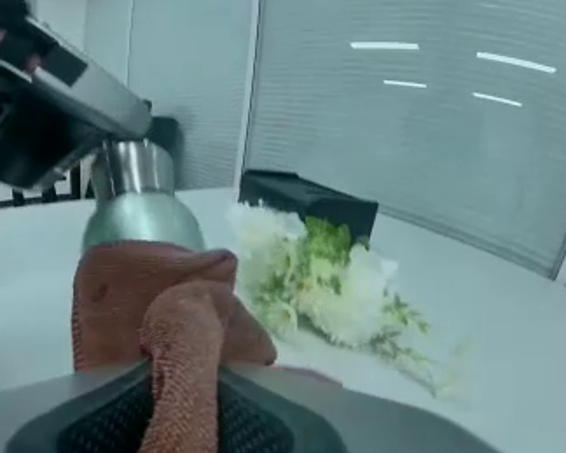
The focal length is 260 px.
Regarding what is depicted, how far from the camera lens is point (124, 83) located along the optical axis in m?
1.477

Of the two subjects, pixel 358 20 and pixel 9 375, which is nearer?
pixel 9 375

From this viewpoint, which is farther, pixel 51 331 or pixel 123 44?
pixel 123 44

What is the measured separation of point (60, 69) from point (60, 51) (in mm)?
11

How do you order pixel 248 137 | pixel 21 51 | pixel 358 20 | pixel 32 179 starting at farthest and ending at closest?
pixel 248 137 > pixel 358 20 > pixel 32 179 > pixel 21 51

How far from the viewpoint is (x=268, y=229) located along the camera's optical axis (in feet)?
0.730

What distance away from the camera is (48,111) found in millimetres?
110

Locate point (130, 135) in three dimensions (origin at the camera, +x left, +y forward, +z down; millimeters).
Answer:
(90, 138, -58)

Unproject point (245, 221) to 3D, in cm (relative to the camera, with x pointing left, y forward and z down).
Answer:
(3.2, 23.1, -0.5)

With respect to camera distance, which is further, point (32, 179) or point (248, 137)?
point (248, 137)

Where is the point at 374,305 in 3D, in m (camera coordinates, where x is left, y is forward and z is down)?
(-0.076, 0.222, 0.062)

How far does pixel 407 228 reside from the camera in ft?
2.352

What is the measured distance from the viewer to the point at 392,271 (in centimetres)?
25.0

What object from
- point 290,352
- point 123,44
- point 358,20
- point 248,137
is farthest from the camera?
point 123,44

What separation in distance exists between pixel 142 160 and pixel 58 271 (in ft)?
0.603

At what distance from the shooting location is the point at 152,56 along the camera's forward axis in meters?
1.282

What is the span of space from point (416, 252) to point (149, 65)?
64.60 inches

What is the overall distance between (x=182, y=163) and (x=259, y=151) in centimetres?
49.4

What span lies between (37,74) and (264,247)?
0.198 metres

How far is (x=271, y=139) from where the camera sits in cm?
100.0

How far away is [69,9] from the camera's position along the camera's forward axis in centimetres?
158.5

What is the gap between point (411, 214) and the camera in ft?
2.617

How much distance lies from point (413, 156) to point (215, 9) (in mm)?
1034
